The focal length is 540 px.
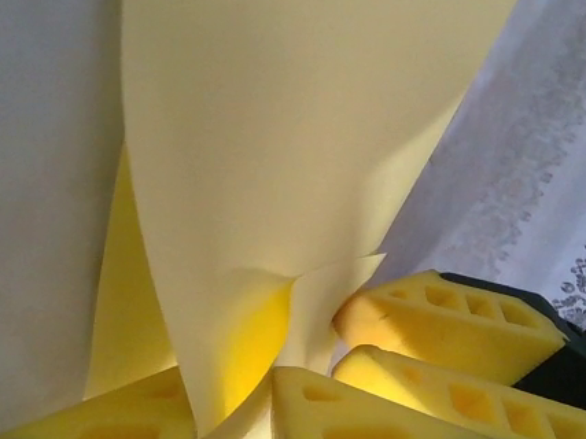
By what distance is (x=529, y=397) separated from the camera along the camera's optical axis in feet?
0.462

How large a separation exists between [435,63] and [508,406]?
84 millimetres

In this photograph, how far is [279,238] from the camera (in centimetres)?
10.7

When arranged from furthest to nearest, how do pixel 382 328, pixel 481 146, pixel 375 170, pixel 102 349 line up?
pixel 481 146
pixel 382 328
pixel 375 170
pixel 102 349

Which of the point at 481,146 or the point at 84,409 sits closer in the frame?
the point at 84,409

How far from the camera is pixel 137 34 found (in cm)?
5.9

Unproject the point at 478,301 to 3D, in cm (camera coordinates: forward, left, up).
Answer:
(17.5, -5.7, -2.5)

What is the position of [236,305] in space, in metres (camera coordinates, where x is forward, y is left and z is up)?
(0.100, 0.011, -0.016)

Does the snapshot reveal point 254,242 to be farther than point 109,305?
Yes

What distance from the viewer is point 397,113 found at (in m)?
0.124

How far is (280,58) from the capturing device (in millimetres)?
81

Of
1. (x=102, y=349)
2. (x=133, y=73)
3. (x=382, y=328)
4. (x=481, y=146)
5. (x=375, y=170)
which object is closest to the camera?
(x=133, y=73)

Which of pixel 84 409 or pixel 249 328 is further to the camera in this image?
pixel 249 328

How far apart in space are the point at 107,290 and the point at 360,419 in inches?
1.53

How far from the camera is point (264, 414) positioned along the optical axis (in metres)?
0.104

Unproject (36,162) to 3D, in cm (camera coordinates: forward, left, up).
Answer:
(5.8, 2.9, 0.6)

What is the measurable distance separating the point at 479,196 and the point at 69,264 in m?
0.212

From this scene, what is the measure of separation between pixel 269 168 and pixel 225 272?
0.064ft

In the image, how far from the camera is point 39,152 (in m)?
0.058

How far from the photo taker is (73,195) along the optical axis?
6.5 centimetres

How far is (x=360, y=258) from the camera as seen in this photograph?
0.500 ft

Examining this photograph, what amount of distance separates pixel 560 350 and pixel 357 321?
0.059m
